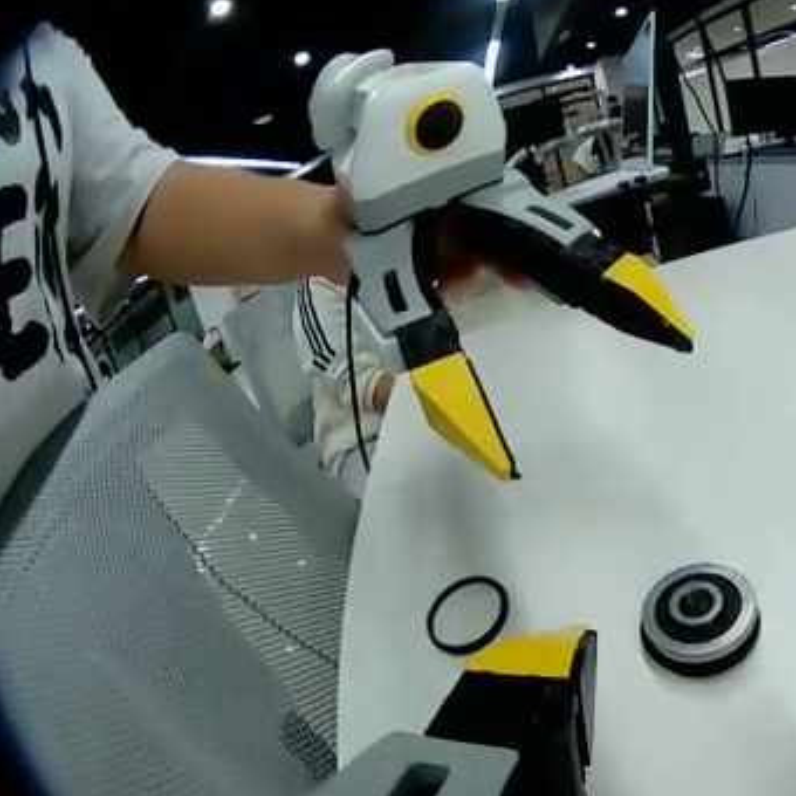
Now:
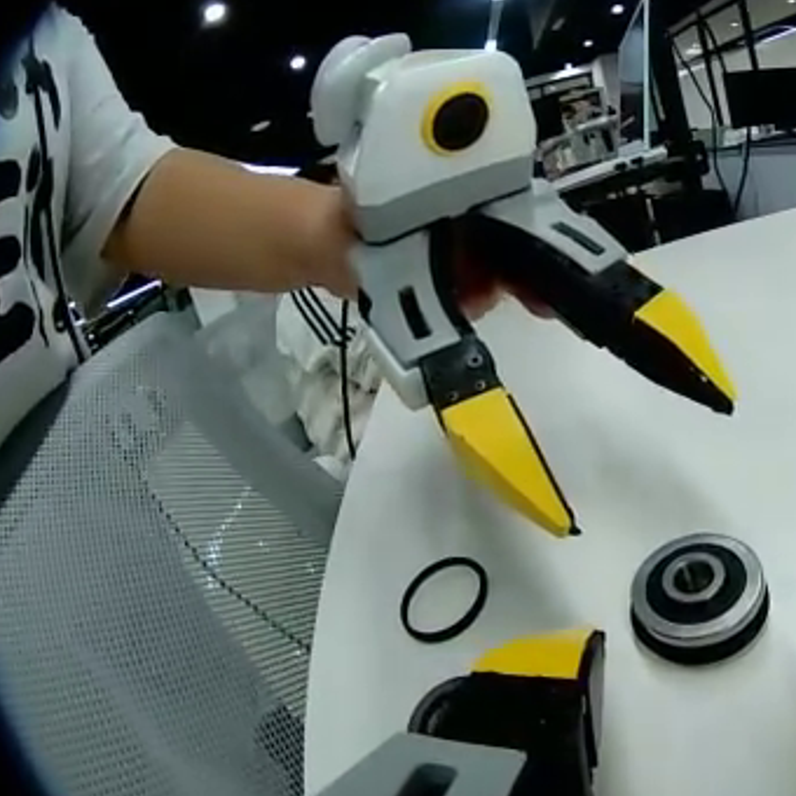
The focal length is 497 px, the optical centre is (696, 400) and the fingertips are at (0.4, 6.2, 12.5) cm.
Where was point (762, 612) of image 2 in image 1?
[754, 632]
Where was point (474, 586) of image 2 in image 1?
[495, 603]
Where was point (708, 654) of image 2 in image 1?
[707, 668]
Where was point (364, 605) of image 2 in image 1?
[387, 618]
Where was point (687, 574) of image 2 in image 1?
[690, 600]
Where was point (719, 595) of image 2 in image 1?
[718, 619]
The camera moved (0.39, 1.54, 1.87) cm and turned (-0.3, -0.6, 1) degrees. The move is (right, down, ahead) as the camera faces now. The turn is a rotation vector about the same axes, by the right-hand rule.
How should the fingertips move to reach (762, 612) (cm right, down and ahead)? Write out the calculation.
Match in image 1: (754, 632)
Lens distortion: too large to triangulate
Estimated depth: about 13.6 cm
Right of the camera: about 1.9 cm
Down from the camera: about 6.2 cm
From the fingertips = (right, down, depth) - fingertips = (1.9, 6.2, 13.6) - (0.4, 6.2, 12.5) = (1.5, 0.0, 1.1) cm
Between the fingers? maybe
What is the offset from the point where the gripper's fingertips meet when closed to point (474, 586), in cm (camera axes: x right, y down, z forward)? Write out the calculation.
Match in image 1: (495, 603)
Lens distortion: noticeable, but triangulation still works here
With the camera's turn undone = (495, 603) rotated by (0.3, 0.6, -1) degrees = (505, 603)
Parallax in x = 505 - 474 = 31 px
Pixels from centre = 505 - 696 = -191 px
Depth = (focal length * move right - pixels from centre * move ahead) / parallax = (497 * 0.39 - (-191) * 1.87) / 31 = (193.83 - (-357.17)) / 31 = 551 / 31 = 17.8 cm
Right of the camera: about -9.1 cm
Down from the camera: about 7.6 cm
From the fingertips = (right, down, depth) - fingertips = (-9.1, 7.6, 17.8) - (0.4, 6.2, 12.5) = (-9.5, 1.4, 5.3) cm
Between the fingers? no
